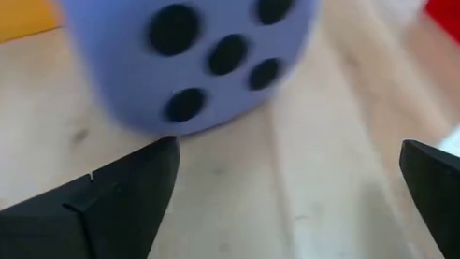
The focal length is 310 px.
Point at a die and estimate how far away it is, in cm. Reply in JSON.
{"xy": [189, 2], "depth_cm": 7.4}
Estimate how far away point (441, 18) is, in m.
0.205
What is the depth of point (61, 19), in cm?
15.6
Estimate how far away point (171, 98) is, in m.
0.097
